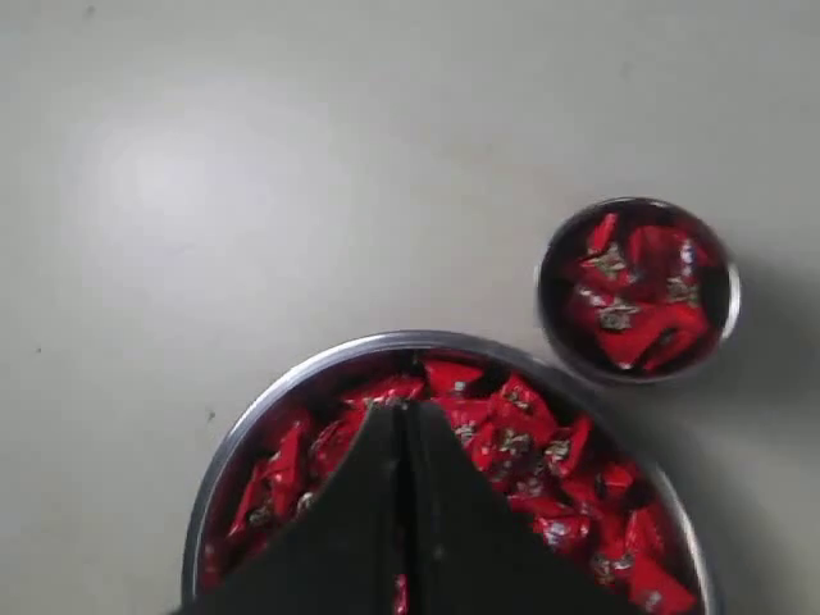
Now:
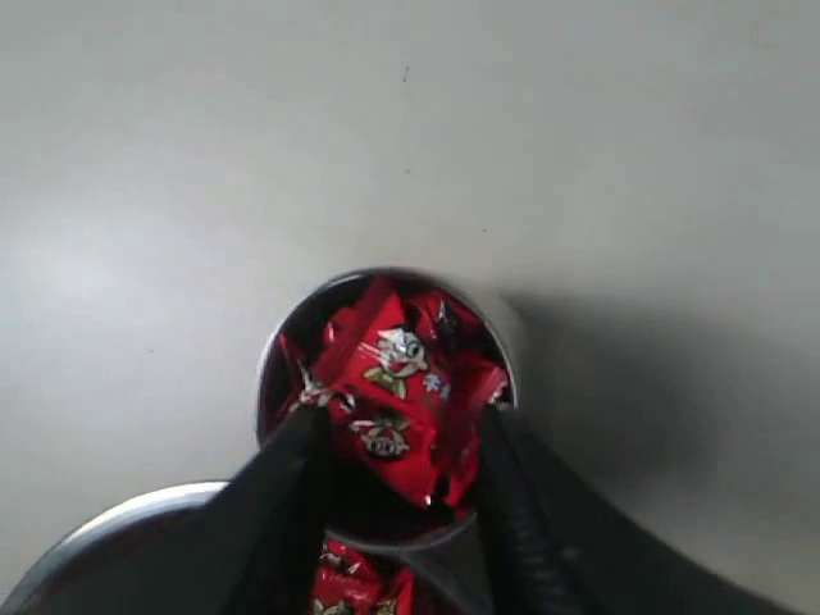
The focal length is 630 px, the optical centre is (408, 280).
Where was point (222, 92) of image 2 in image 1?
[479, 54]
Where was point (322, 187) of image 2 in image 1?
[547, 143]
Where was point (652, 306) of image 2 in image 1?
[796, 280]
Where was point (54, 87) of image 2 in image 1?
[337, 23]
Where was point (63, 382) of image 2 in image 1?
[308, 251]
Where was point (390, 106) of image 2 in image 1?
[616, 91]
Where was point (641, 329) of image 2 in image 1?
[783, 295]
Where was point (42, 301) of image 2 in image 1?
[301, 188]
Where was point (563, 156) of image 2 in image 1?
[750, 156]
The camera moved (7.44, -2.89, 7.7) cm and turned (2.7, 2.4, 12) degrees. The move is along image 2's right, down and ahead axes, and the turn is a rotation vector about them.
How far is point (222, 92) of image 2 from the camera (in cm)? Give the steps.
Same point in image 1: (479, 54)
Lens distortion: small
With the camera's turn undone = (479, 54) rotated by (-2.7, -2.4, -12) degrees = (407, 80)
Parallax in x = 407 − 222 = 185 px
Pixels from centre = 407 − 408 = -1 px
Depth = (focal length × move right − pixels from centre × move ahead) ÷ parallax = (630 × 7.44 − (-1) × 7.7) ÷ 185 = (4687.2 − (-7.7)) ÷ 185 = 4694.9 ÷ 185 = 25.4 cm
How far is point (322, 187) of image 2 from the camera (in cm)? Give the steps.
Same point in image 1: (547, 143)
Lens distortion: small
With the camera's turn undone = (547, 143) rotated by (-2.7, -2.4, -12) degrees = (491, 152)
Parallax in x = 491 − 322 = 169 px
Pixels from centre = 491 − 408 = 83 px
Depth = (focal length × move right − pixels from centre × move ahead) ÷ parallax = (630 × 7.44 − 83 × 7.7) ÷ 169 = (4687.2 − 639.1) ÷ 169 = 4048.1 ÷ 169 = 24.0 cm
